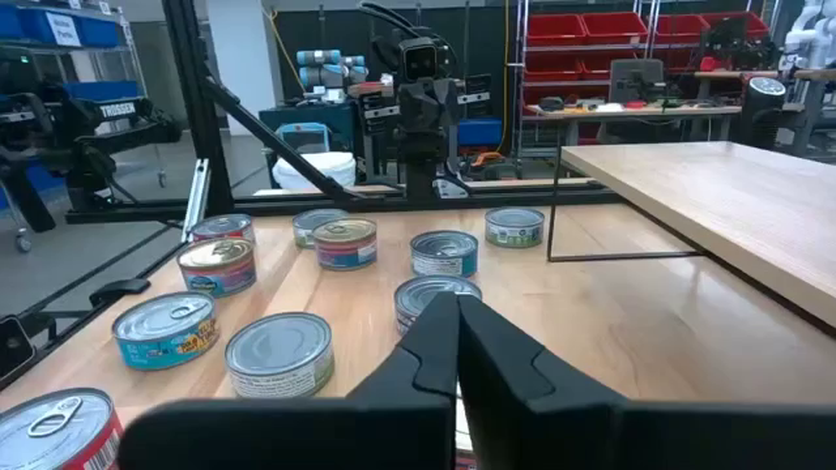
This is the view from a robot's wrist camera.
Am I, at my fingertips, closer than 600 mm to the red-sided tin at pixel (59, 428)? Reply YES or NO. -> YES
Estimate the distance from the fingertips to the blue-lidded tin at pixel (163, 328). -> The fingertips are 36.4 cm from the blue-lidded tin at pixel (163, 328).
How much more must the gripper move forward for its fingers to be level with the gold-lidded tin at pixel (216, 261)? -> Looks like 34.2 cm.
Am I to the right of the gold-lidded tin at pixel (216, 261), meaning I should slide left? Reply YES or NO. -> YES
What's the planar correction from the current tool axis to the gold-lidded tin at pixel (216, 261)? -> To center the gold-lidded tin at pixel (216, 261) on the tool axis, the gripper moves 24.4 cm left and 13.7 cm down.
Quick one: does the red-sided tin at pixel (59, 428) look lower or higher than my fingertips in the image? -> In the image, the red-sided tin at pixel (59, 428) appears lower than the fingertips.
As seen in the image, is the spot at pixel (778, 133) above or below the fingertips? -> The spot at pixel (778, 133) appears above the fingertips in the image.
